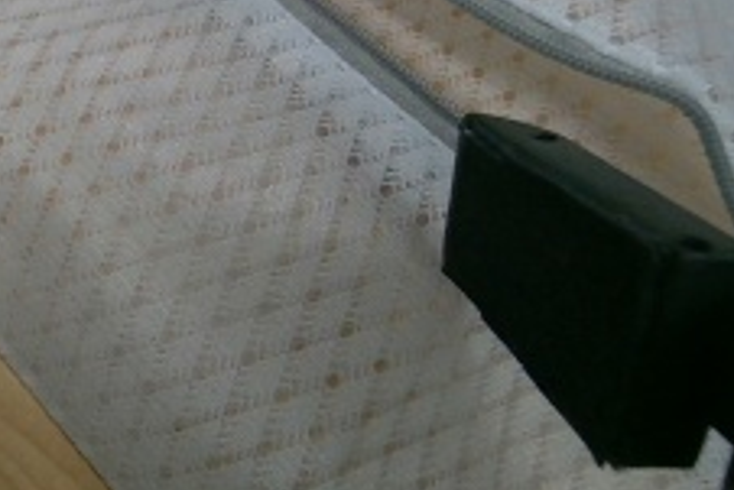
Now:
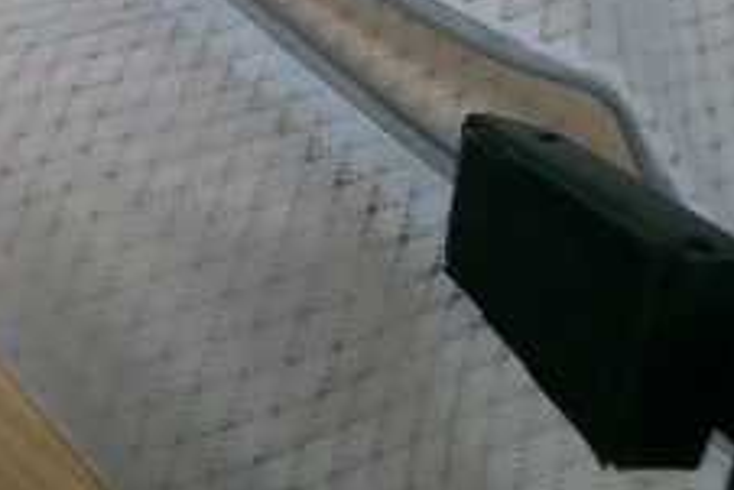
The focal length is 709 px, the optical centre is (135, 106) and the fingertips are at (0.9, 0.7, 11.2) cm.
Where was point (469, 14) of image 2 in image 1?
[532, 11]
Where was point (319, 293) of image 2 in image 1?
[364, 308]
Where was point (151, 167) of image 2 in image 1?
[184, 167]
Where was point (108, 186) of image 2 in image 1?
[138, 188]
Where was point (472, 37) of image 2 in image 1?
[531, 35]
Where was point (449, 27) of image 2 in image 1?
[509, 23]
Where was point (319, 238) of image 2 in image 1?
[364, 249]
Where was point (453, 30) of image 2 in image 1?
[512, 27]
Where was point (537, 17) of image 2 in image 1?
[608, 16]
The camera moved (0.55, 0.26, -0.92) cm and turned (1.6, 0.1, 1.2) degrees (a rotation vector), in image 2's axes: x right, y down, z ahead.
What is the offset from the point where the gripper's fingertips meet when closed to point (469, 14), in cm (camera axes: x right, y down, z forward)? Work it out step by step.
Same point in image 1: (532, 11)
Lens distortion: small
With the camera's turn undone = (532, 11) rotated by (-1.6, -0.1, -1.2) degrees = (527, 23)
Disparity in x = 527 - 469 = 58 px
Pixels from centre = 527 - 135 = 392 px
Depth = (focal length * move right - pixels from centre * move ahead) / disparity = (709 * 0.55 - 392 * (-0.92)) / 58 = (389.95 - (-360.64)) / 58 = 750.59 / 58 = 12.9 cm
Right of the camera = (x - centre x) * depth / focal length = (469 - 135) * 12.9 / 709 = 6.1 cm
Down from the camera = (y - centre y) * depth / focal length = (14 - 106) * 12.9 / 709 = -1.7 cm
From the fingertips = (right, down, depth) - fingertips = (6.1, -1.7, 12.9) - (0.9, 0.7, 11.2) = (5.2, -2.4, 1.7) cm
Would closing now pinch that exact spot? no
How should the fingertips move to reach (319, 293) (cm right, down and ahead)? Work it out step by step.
Same point in image 1: (364, 308)
Lens distortion: small
With the camera's turn undone = (364, 308) rotated by (-1.6, -0.1, -1.2) degrees = (369, 325)
Disparity in x = 369 - 319 = 50 px
Pixels from centre = 369 - 135 = 234 px
Depth = (focal length * move right - pixels from centre * move ahead) / disparity = (709 * 0.55 - 234 * (-0.92)) / 50 = (389.95 - (-215.28)) / 50 = 605.23 / 50 = 12.1 cm
Right of the camera = (x - centre x) * depth / focal length = (319 - 135) * 12.1 / 709 = 3.1 cm
Down from the camera = (y - centre y) * depth / focal length = (293 - 106) * 12.1 / 709 = 3.2 cm
From the fingertips = (right, down, depth) - fingertips = (3.1, 3.2, 12.1) - (0.9, 0.7, 11.2) = (2.2, 2.5, 0.9) cm
Would closing now pinch that exact spot? no
